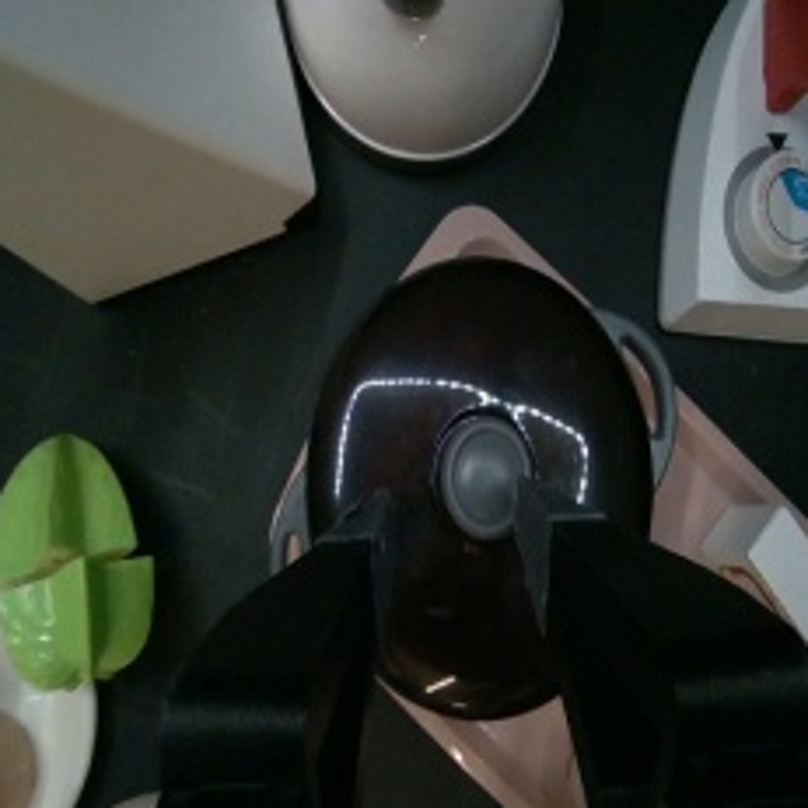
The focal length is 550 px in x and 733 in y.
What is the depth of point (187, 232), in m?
0.214
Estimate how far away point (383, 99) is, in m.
0.222
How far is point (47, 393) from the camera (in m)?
0.241
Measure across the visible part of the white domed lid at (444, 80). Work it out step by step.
Real size ≈ 10.4 cm
Opposite edges: (306, 80), (543, 80)
Size in pixels = 543 − 306 = 237 px
